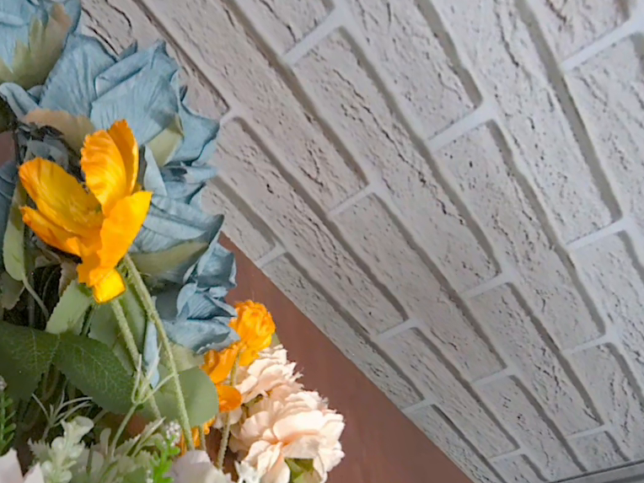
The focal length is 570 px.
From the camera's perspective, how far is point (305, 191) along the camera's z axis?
54.8 centimetres

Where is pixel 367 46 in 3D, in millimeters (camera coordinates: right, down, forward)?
(24, -127, 480)

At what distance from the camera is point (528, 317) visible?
687 mm

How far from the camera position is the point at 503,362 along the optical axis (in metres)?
0.733

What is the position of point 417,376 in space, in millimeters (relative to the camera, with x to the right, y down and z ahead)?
(107, 154, 732)

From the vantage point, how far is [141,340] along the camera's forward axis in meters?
0.243

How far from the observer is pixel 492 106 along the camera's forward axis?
0.528 metres

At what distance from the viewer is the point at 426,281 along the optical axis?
0.638 meters

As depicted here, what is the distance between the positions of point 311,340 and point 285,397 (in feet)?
0.744

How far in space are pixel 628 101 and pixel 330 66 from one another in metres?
0.221

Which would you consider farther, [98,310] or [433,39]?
[433,39]

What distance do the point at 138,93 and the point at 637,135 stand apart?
1.430ft

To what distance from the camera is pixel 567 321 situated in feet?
2.291

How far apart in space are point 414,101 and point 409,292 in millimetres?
199

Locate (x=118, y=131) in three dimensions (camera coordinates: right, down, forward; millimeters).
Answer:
(-76, -40, 214)

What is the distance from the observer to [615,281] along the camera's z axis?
66.6cm

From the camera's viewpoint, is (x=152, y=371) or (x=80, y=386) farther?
(x=152, y=371)

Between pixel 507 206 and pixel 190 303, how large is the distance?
39.0cm

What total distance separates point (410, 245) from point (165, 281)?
38.1 centimetres

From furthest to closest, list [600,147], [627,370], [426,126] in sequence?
[627,370], [600,147], [426,126]

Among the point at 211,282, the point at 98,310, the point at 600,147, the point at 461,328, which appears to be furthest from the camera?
the point at 461,328

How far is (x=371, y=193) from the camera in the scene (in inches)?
22.12

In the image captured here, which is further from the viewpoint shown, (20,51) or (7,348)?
(20,51)
